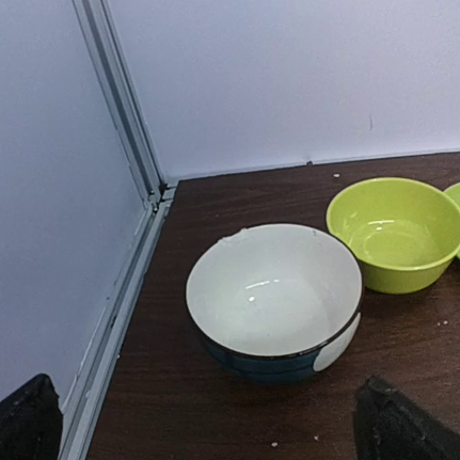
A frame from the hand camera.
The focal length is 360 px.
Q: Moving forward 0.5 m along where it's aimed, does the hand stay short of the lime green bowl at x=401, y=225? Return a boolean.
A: False
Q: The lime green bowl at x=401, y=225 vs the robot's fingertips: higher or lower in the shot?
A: Higher
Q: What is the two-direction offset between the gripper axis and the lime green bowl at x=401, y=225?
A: 0.175 m right, 0.041 m down
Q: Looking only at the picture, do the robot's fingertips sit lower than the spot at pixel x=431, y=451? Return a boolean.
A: False
